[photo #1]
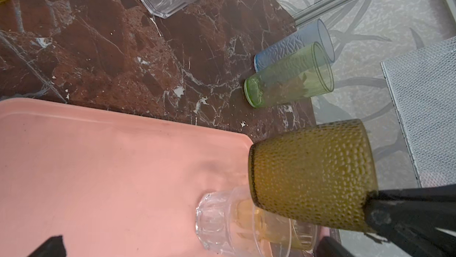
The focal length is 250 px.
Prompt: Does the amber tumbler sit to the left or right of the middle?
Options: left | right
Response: right

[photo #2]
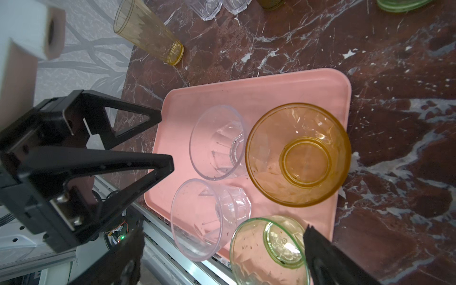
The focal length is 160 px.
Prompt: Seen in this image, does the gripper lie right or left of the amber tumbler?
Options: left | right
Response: right

